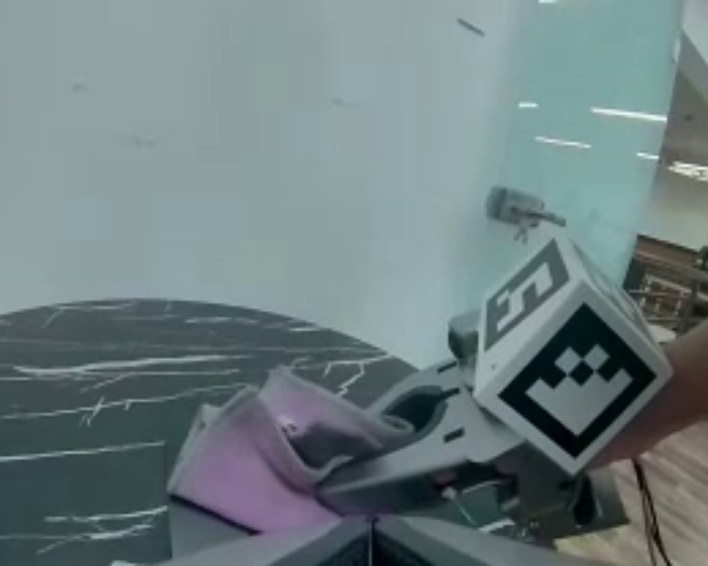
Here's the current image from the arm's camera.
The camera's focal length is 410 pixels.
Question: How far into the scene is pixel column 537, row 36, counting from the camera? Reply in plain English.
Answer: Looking through the camera, pixel column 537, row 36 is about 96.8 cm away.

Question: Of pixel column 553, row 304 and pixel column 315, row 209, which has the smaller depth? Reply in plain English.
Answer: Out of pixel column 553, row 304 and pixel column 315, row 209, closest to the camera is pixel column 553, row 304.

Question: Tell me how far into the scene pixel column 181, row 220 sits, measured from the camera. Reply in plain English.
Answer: The camera sees pixel column 181, row 220 at a depth of 72.5 cm.

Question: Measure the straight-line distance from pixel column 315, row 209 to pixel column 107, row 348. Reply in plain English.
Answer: The vector from pixel column 315, row 209 to pixel column 107, row 348 has a length of 47.8 cm.

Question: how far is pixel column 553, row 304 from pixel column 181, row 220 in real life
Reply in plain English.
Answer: Pixel column 181, row 220 and pixel column 553, row 304 sit about 70.6 cm from each other.

